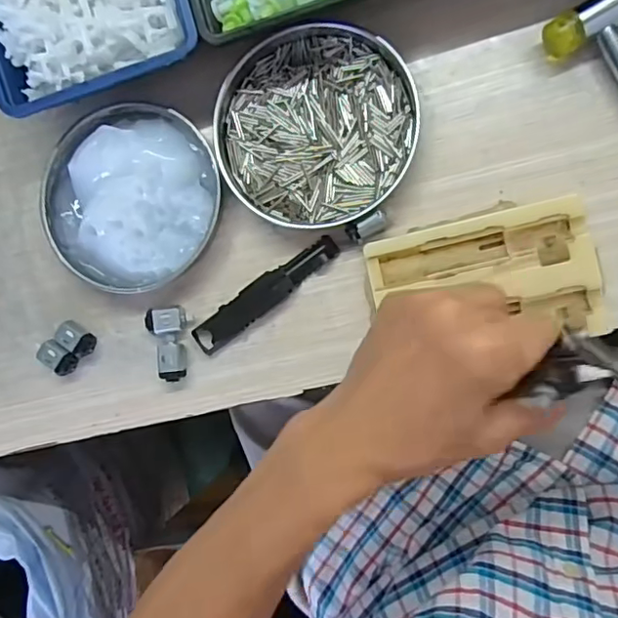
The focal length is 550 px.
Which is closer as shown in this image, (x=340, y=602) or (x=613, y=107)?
(x=613, y=107)

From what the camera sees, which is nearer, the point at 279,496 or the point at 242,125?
the point at 279,496

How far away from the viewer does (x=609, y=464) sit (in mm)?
424

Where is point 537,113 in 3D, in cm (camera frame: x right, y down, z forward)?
(15.3, -13.1, 36.9)

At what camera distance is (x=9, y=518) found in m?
0.454

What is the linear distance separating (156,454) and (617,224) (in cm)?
72.7

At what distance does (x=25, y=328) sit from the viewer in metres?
0.419

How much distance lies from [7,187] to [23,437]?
19.7cm

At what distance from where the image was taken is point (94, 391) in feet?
1.359

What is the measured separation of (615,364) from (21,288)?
405 mm

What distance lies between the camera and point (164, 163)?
1.245ft

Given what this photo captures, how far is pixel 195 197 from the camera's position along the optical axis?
38.7 centimetres

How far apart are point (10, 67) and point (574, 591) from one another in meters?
0.503

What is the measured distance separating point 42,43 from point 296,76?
0.168m

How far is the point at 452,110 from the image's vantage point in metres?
0.375

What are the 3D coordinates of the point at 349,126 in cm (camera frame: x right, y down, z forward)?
(2.7, -12.6, 37.9)

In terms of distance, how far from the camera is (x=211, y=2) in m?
0.357

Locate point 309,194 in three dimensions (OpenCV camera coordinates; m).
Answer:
(0.000, -0.079, 0.379)

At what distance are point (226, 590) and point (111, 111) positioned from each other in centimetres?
32.2

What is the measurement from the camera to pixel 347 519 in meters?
0.489

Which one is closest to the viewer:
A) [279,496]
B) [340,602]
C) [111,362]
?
[279,496]

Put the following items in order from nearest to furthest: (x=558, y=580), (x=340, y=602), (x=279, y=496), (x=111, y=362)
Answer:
(x=279, y=496) → (x=558, y=580) → (x=111, y=362) → (x=340, y=602)
